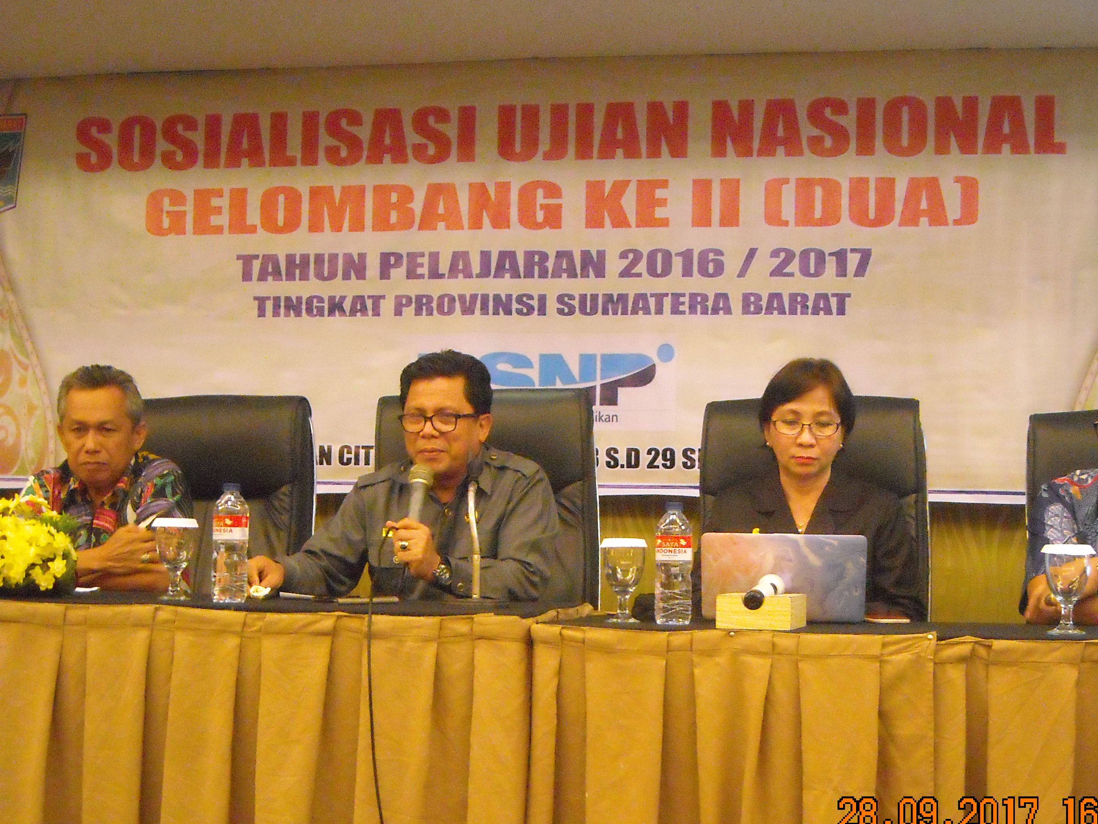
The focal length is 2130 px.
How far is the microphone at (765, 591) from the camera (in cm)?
385.0
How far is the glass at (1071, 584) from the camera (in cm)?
369.0
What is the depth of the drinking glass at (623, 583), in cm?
400.0
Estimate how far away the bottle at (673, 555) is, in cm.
390.0
